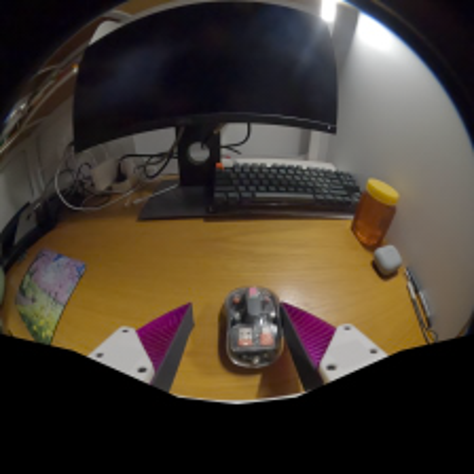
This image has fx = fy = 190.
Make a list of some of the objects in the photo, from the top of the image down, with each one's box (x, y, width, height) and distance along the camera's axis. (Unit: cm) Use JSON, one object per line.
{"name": "black cable", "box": [142, 152, 25, 15], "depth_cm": 52.6}
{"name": "black keyboard", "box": [212, 163, 148, 53], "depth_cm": 34.1}
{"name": "orange bottle yellow lid", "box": [366, 178, 34, 27], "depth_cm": 24.5}

